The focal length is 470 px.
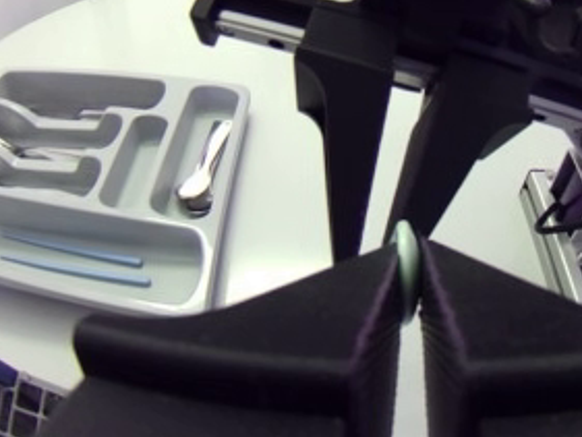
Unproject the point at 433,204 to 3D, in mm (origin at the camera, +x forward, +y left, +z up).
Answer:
(135, -42, 4)

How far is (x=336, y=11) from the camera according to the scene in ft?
0.448

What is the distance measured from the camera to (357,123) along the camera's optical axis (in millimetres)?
134

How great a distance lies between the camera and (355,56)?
13.1cm

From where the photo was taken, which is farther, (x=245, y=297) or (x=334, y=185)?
(x=245, y=297)

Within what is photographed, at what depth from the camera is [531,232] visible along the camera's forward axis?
1.347ft

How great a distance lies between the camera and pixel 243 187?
46.8 centimetres

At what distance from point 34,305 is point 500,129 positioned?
0.414 meters

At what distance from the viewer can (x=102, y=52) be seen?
63.9cm

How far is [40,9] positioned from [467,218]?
1.003 metres

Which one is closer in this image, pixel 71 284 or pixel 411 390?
pixel 411 390

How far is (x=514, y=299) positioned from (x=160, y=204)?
0.399m

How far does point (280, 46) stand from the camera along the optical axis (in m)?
0.159

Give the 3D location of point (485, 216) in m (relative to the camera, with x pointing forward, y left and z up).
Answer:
(0.431, -0.188, -0.002)

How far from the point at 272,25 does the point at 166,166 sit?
31.2 centimetres

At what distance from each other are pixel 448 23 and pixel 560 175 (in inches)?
11.64

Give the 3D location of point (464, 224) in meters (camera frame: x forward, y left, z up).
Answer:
(0.426, -0.164, -0.009)

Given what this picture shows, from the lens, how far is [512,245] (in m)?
0.407

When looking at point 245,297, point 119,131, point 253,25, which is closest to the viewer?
point 253,25

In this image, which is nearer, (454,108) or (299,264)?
(454,108)

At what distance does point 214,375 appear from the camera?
42mm

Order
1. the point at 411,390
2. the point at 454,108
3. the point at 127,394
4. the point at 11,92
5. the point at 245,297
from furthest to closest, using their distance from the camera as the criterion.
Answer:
the point at 11,92 → the point at 245,297 → the point at 411,390 → the point at 454,108 → the point at 127,394
